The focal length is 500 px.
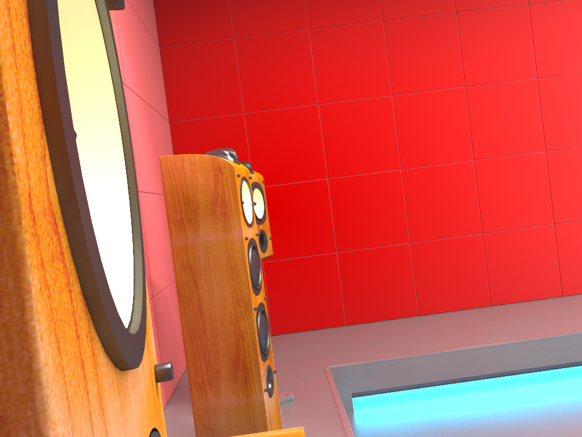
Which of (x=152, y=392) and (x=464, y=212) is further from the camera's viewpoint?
(x=464, y=212)

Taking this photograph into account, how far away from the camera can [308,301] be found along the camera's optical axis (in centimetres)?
339

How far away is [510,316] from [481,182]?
0.90 m

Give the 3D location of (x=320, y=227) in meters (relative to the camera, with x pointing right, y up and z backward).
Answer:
(0.20, -0.06, -3.38)

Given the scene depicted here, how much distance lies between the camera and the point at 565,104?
343 centimetres

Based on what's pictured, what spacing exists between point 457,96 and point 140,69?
6.75ft

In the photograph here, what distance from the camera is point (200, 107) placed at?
334 cm

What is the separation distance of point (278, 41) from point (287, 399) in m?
2.28

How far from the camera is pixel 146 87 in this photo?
9.11 ft

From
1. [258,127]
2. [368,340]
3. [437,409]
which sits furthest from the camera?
[258,127]

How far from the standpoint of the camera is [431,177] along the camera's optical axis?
11.2 ft

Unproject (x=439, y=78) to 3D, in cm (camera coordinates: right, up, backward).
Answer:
(100, 94, -339)

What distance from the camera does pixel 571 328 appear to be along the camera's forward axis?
8.98ft

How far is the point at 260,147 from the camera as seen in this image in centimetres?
336

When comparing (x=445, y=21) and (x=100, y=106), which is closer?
(x=100, y=106)

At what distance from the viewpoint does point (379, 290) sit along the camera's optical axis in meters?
3.41

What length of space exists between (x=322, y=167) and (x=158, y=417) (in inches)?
125

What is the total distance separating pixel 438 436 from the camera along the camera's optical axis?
224 cm

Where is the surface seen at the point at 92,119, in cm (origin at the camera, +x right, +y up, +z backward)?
(-9, 4, -22)

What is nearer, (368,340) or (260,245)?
(260,245)

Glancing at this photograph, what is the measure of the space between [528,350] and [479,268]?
0.87 metres

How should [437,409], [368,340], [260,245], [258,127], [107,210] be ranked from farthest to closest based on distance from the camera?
[258,127], [368,340], [437,409], [260,245], [107,210]

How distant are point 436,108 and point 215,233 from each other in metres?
2.37
